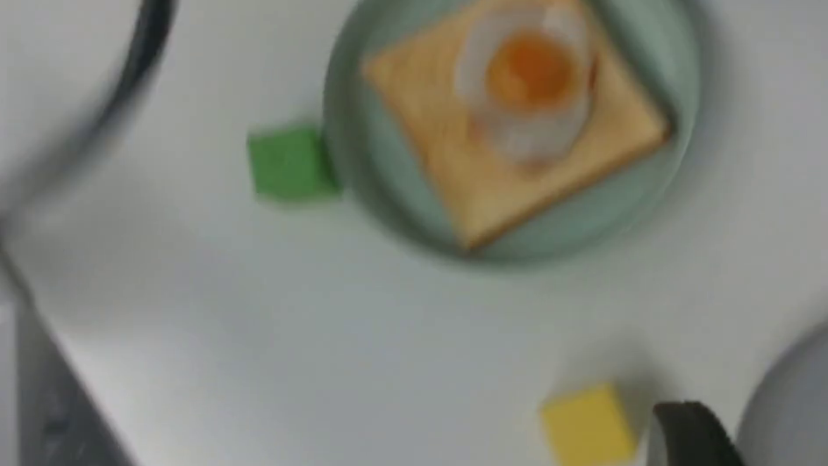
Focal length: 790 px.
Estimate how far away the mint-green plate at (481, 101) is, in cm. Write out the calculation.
True span ≈ 18.7 cm
Edge pixels: (324, 101), (699, 101)
Apparent span = 699 − 324 = 375 px
Distance = focal length × true span / apparent span = 790 × 18.7 / 375 = 39.4 cm
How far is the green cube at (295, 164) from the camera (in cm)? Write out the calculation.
True span ≈ 3.8 cm
Edge pixels: (253, 172), (328, 158)
Apparent span = √((328 − 253)² + (172 − 158)²) = 76 px
Distance = focal length × true span / apparent span = 790 × 3.8 / 76 = 39.5 cm
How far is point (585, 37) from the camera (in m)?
0.387
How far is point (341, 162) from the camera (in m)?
0.409
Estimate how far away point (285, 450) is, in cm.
41.6
